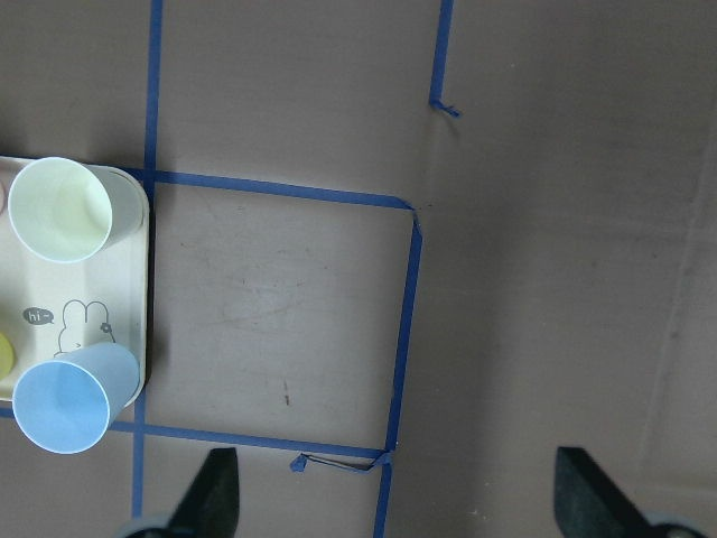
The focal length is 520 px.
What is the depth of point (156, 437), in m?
0.497
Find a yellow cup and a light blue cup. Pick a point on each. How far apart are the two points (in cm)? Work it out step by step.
Yellow cup: pixel (6, 350), depth ≈ 47.1 cm
Light blue cup: pixel (68, 398), depth ≈ 45.7 cm
Offset across the image ≈ 7.7 cm
Depth offset = 47.1 - 45.7 = 1.4 cm
Distance = √(offset across the image² + depth offset²) = √(7.7² + 1.4²) = 7.8 cm
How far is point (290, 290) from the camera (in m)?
0.470
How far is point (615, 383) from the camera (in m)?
0.480
